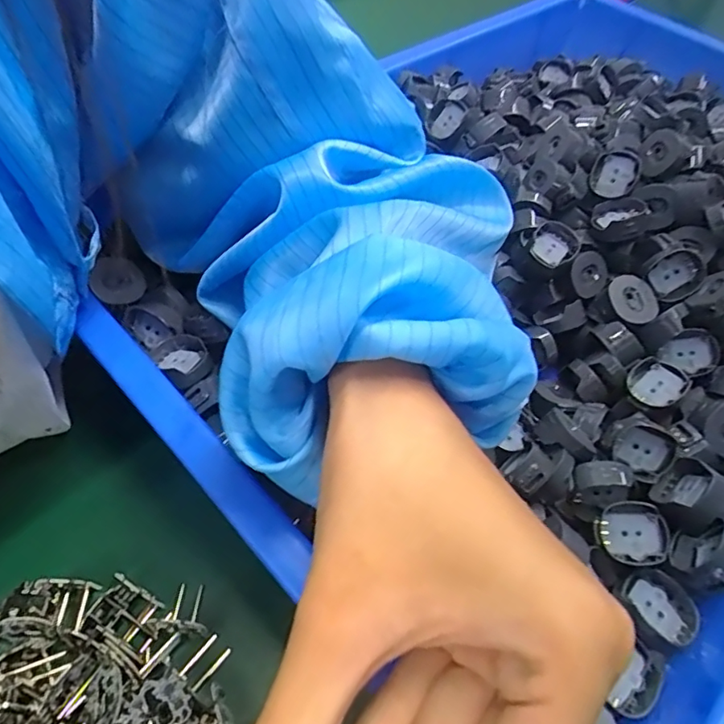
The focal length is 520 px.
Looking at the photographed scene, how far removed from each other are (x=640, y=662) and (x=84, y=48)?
0.295m

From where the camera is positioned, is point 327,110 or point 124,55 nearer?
point 124,55

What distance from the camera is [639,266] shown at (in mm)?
277

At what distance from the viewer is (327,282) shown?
140 millimetres

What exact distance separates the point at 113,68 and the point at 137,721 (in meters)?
0.228

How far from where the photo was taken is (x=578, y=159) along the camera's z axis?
314mm

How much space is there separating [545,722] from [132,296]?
0.825ft

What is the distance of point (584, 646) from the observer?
9.9 centimetres

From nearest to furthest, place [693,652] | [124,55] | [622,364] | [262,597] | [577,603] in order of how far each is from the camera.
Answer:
[577,603] < [124,55] < [693,652] < [262,597] < [622,364]

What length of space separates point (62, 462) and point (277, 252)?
0.174 m

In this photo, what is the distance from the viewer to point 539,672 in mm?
101

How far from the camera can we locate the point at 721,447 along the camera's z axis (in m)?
0.239

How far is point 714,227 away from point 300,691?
0.965 ft

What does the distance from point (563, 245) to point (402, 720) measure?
0.794 feet

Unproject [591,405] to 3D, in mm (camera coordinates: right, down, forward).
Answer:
(117, 22, 267)

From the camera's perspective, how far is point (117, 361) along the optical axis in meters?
0.217

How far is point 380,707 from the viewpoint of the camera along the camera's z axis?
0.129 m

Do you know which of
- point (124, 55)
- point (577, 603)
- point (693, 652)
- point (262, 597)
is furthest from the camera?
point (262, 597)

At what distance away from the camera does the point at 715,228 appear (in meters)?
0.275

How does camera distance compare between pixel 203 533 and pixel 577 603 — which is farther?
pixel 203 533

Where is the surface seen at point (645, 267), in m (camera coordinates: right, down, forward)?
(0.149, -0.050, 0.275)

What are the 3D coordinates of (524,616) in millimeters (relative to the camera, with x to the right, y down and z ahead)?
(32, 51, 104)
